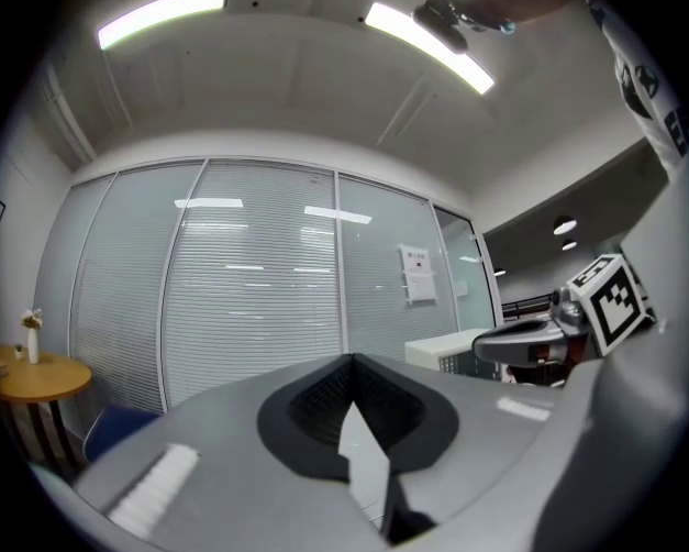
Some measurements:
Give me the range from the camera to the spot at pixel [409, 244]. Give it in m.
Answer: 1.33 m
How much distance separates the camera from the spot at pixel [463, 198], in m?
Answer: 2.04 m
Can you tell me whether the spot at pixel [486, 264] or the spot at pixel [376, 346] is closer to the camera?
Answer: The spot at pixel [376, 346]
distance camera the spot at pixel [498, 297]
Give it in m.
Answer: 1.66 m
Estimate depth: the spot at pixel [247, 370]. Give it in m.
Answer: 0.72 m
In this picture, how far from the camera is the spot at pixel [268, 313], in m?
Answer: 0.84 m
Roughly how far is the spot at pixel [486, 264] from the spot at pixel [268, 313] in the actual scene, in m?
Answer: 2.48 m
